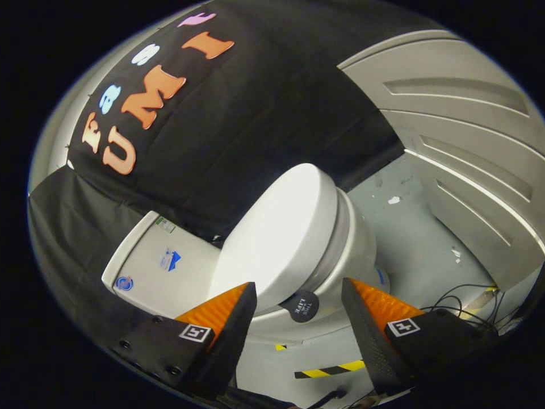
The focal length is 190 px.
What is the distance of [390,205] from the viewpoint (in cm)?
62.4

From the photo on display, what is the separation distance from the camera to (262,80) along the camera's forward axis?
2.325 feet

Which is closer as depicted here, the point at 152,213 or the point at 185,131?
the point at 152,213

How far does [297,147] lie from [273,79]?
0.440 meters

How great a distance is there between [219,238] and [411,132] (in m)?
1.328

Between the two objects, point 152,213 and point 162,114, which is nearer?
point 152,213

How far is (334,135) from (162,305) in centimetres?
108.6

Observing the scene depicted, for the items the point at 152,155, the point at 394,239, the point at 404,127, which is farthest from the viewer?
the point at 152,155

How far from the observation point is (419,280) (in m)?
0.352

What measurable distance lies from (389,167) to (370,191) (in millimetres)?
180

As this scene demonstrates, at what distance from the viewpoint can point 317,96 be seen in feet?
2.485

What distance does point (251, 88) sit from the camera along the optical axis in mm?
737

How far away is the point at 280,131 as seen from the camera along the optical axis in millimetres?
881

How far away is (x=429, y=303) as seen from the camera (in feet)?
0.910

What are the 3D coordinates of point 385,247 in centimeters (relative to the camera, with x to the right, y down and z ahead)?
(38.0, 16.6, 52.9)

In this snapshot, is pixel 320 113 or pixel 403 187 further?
pixel 320 113

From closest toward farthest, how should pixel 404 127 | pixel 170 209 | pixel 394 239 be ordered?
pixel 404 127, pixel 394 239, pixel 170 209

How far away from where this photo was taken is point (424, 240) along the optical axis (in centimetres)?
41.8

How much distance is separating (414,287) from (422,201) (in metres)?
0.353

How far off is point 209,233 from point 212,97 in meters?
1.023

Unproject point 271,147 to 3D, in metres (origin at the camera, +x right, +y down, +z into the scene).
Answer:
(-0.014, -0.340, 0.937)

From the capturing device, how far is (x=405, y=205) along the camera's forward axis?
0.564m

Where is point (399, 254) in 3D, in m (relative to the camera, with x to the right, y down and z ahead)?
(0.395, 0.181, 0.465)
